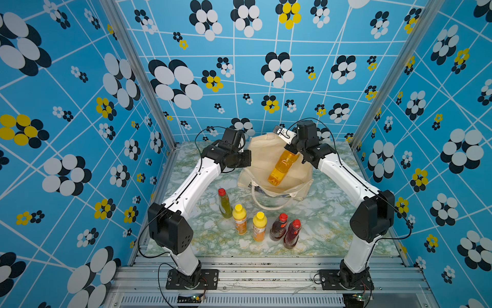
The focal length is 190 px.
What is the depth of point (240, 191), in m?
1.01
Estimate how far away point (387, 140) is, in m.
0.97
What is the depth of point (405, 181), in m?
0.84
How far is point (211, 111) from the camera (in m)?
1.09
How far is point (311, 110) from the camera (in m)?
1.09
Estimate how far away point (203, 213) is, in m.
0.94
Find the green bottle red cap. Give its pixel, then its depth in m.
(226, 209), 0.819 m
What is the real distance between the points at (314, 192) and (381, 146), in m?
0.43
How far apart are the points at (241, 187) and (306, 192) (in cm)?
33.8
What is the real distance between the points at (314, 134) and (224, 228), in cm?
58.6
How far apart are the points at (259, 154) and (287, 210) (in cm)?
31.6
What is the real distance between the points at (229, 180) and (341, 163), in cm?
63.5
